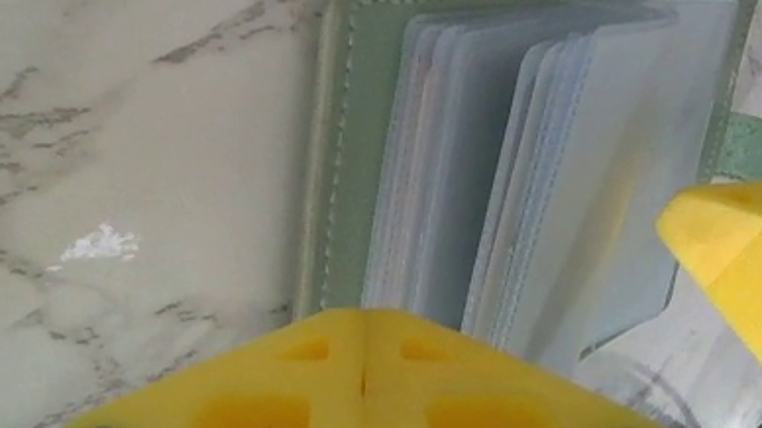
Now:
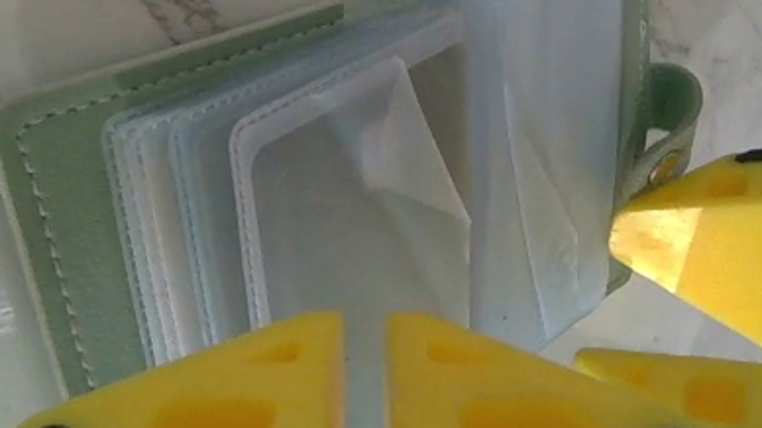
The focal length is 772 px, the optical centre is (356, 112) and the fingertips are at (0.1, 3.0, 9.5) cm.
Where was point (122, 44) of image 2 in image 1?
out of view
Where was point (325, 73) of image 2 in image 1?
[539, 35]
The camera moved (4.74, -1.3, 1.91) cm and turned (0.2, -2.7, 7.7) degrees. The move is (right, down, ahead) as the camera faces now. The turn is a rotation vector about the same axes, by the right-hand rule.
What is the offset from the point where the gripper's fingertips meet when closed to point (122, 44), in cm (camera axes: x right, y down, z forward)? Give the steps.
Match in image 1: out of view, so can't triangulate
Depth by eye ~ 10.5 cm
Right of the camera = (x - centre x) * depth / focal length = (122 - 356) * 10.5 / 772 = -3.2 cm
Down from the camera = (y - centre y) * depth / focal length = (44 - 112) * 10.5 / 772 = -0.9 cm
From the fingertips = (right, down, depth) - fingertips = (-3.2, -0.9, 10.5) - (0.1, 3.0, 9.5) = (-3.3, -3.9, 1.0) cm
Between the fingers? no
